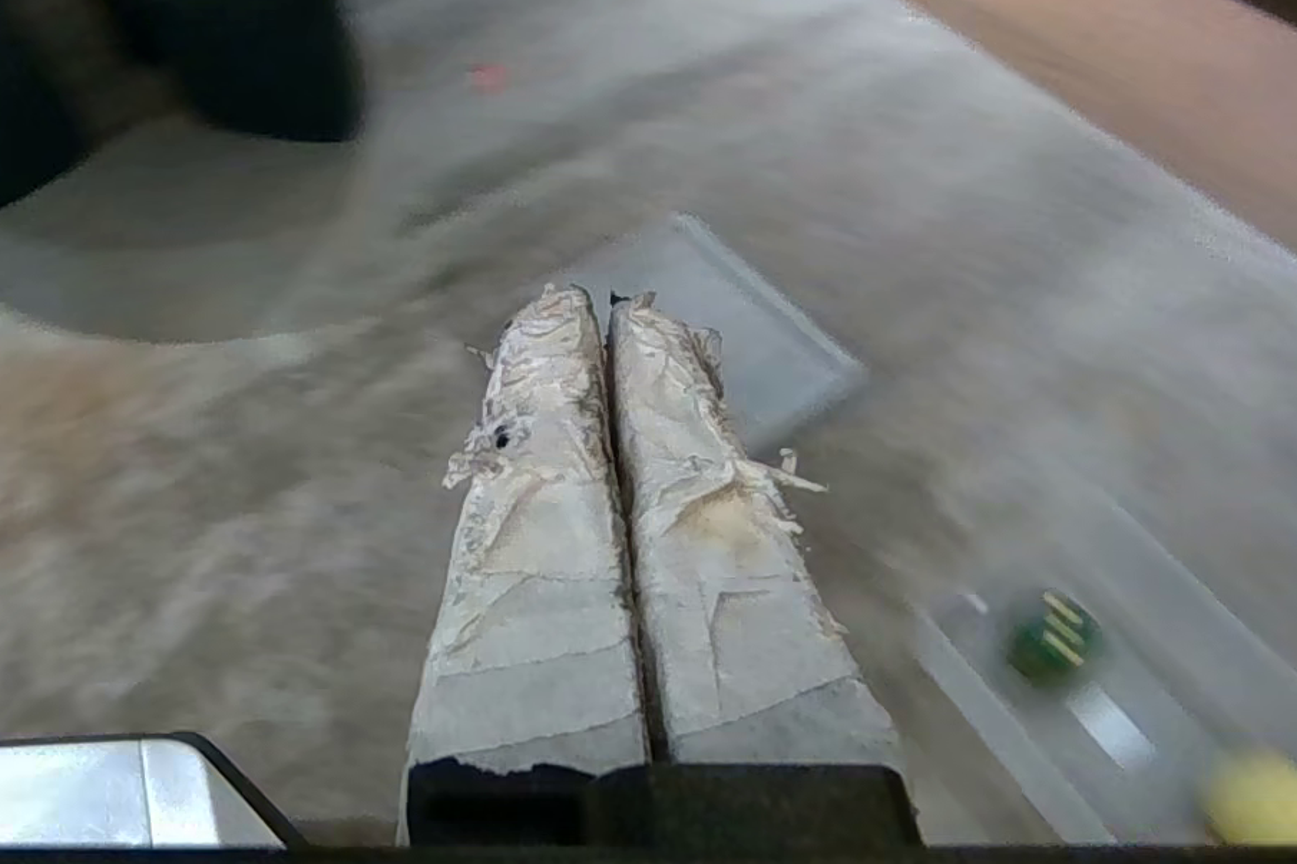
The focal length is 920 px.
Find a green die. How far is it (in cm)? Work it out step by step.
Position in the image: (1051, 638)
Endpoints: (1025, 679), (1081, 608)
Apparent size = √((1081 - 1025)² + (679 - 608)²) = 90 px
True size ≈ 6.7 cm
Depth = focal length × true size / apparent size = 920 × 6.7 / 90 = 68.5 cm
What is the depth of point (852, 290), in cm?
87.4
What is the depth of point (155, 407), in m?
0.931
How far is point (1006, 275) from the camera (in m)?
0.851
